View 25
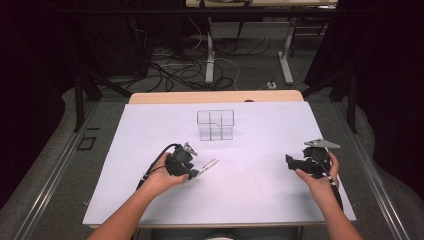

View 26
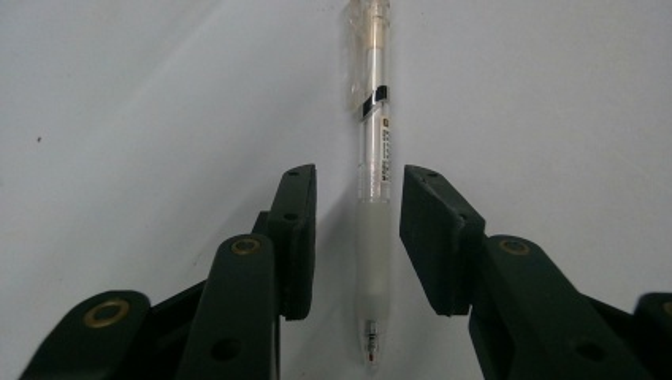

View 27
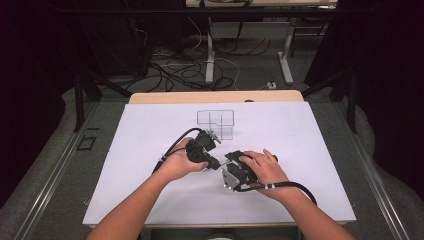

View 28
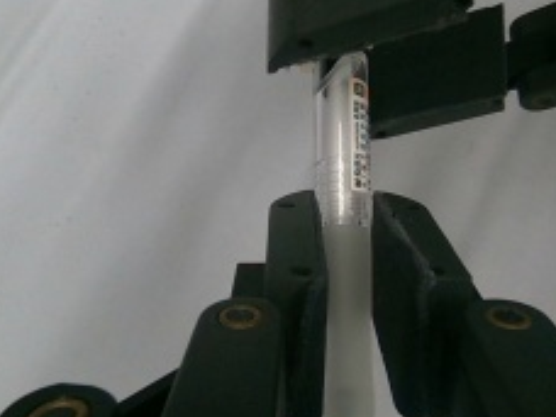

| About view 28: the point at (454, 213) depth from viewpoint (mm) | 199 |
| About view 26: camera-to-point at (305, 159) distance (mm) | 130 |
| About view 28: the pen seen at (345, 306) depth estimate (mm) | 97 |
